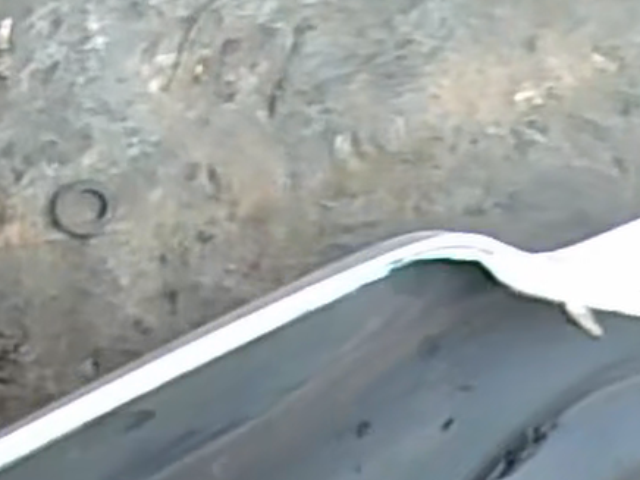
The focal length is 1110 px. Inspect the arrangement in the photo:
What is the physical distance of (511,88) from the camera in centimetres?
81.6

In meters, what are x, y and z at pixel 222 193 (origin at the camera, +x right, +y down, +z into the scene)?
(-0.068, -0.033, 0.774)

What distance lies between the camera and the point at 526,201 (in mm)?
758

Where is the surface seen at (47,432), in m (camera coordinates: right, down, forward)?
(-0.055, 0.039, 0.221)

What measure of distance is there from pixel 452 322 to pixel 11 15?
0.510 m

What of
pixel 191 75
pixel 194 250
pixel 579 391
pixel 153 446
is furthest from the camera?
pixel 191 75

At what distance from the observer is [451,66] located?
0.827 meters

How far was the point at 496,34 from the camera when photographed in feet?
2.767

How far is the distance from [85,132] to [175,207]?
0.091m

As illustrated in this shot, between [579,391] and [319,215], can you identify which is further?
[319,215]

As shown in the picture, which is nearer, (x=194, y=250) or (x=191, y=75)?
(x=194, y=250)

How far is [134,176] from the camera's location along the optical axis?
77.8 centimetres

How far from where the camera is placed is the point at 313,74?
824 mm

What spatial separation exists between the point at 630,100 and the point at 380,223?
0.204m

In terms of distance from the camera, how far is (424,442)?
0.571 metres

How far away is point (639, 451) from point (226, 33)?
0.424m

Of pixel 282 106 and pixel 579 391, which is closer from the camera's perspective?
pixel 579 391

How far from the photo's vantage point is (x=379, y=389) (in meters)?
0.516

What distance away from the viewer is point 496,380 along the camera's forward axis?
1.911 feet

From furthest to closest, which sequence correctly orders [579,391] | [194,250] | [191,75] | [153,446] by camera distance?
[191,75], [194,250], [579,391], [153,446]

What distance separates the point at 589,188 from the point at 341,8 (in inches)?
9.31

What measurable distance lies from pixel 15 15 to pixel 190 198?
0.236 metres

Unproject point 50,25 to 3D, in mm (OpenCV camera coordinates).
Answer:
(-213, -169, 857)
